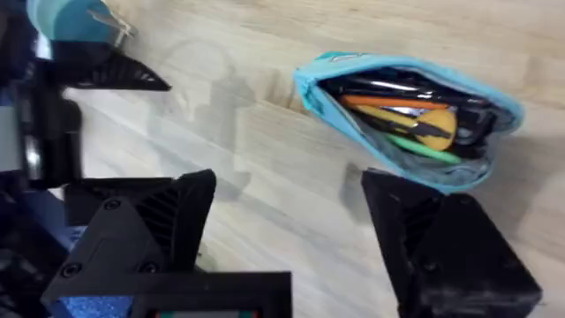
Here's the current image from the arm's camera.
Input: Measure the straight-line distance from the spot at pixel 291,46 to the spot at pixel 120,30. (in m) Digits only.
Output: 0.355
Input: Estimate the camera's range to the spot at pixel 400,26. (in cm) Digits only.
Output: 38.1
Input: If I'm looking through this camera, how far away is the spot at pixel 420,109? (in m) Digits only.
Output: 0.334
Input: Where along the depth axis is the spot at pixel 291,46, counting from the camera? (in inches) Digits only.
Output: 17.6
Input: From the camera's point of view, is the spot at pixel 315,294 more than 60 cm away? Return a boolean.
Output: false
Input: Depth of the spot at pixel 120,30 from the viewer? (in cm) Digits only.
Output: 59.4
